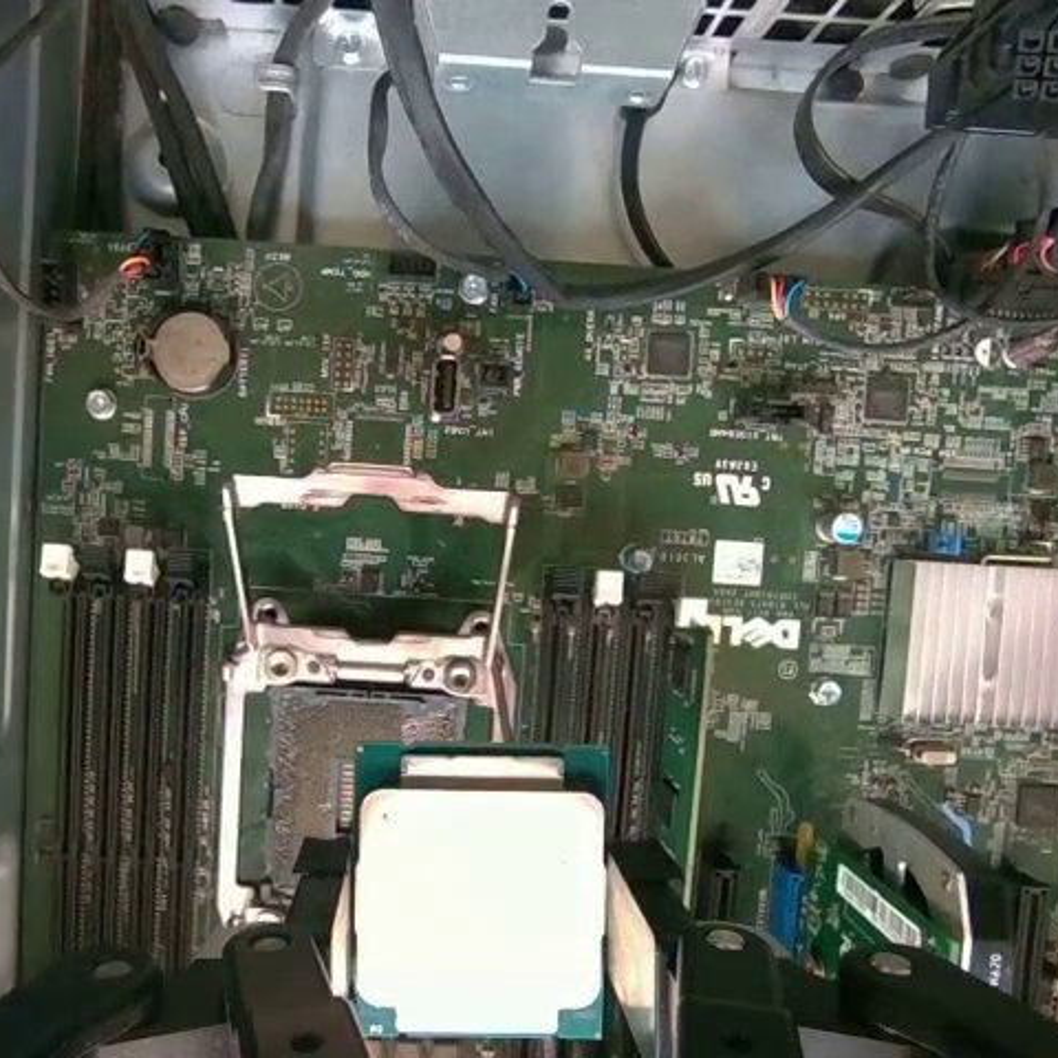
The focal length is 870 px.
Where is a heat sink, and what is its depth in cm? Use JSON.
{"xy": [986, 640], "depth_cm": 22.5}
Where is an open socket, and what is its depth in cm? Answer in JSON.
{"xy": [336, 761], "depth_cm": 22.9}
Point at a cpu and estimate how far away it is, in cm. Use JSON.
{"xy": [481, 909], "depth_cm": 14.4}
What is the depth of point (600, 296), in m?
0.217
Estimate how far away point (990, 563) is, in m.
0.227
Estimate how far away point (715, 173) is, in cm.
24.1
